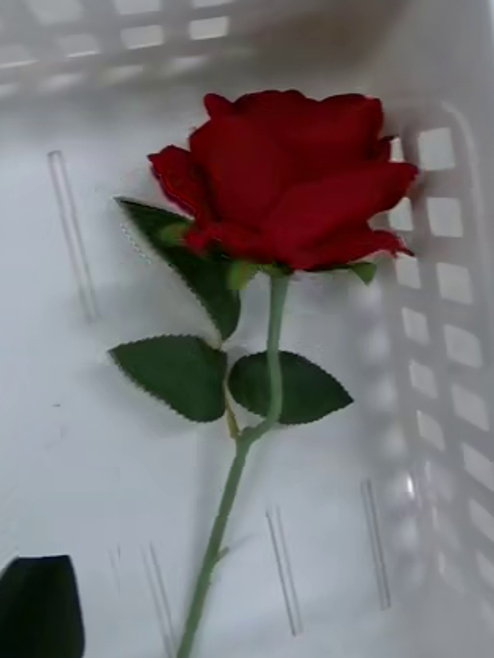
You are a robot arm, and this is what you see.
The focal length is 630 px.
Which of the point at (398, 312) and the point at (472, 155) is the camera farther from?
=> The point at (398, 312)
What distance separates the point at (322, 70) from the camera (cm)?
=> ~25.7 cm
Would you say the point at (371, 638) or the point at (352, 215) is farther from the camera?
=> The point at (371, 638)
